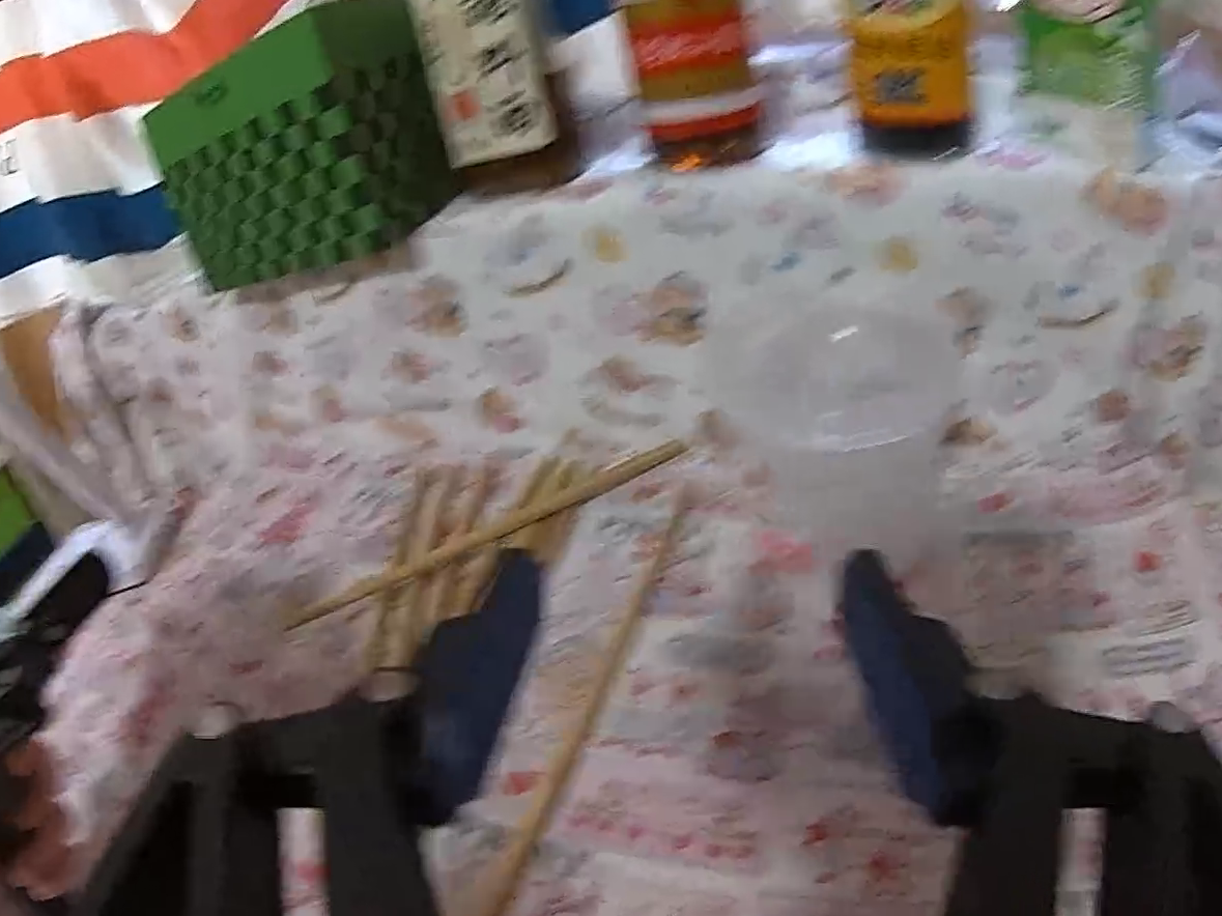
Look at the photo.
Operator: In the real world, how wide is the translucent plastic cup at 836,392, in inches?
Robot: Around 2.9 inches across.
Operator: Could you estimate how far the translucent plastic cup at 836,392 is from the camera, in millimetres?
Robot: About 209 millimetres.
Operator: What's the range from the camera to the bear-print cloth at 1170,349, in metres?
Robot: It's roughly 0.256 metres from the lens.
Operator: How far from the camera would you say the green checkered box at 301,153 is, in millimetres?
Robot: Roughly 255 millimetres from the viewpoint.
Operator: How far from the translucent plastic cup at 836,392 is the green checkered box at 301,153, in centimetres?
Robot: About 27.4 centimetres apart.
